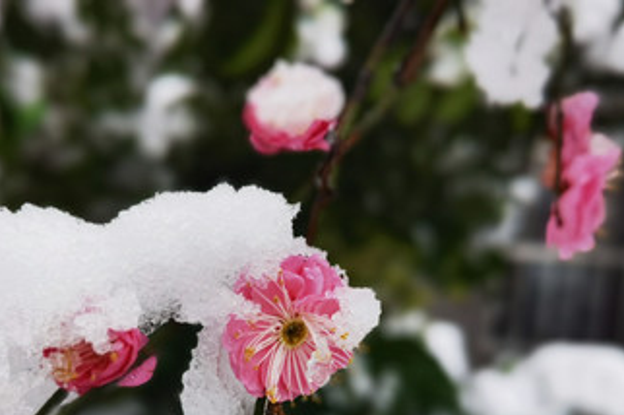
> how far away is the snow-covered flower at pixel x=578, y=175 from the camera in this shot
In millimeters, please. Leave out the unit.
244
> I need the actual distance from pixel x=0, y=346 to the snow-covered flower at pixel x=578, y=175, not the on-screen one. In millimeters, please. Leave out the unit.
117
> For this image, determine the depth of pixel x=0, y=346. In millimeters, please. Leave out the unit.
189
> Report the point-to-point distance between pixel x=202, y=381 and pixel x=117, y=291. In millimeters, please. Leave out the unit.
19
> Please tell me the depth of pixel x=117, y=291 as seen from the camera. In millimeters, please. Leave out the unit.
191
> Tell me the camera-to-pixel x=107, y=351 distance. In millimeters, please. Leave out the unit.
186
